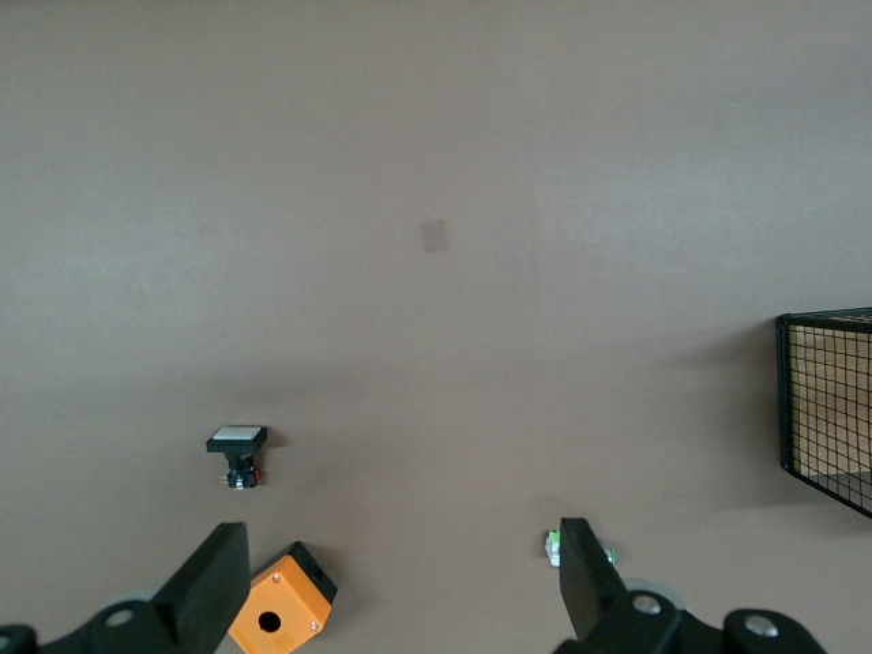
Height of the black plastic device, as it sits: 0.033 metres.
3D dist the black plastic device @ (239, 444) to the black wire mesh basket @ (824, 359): 0.545 metres.
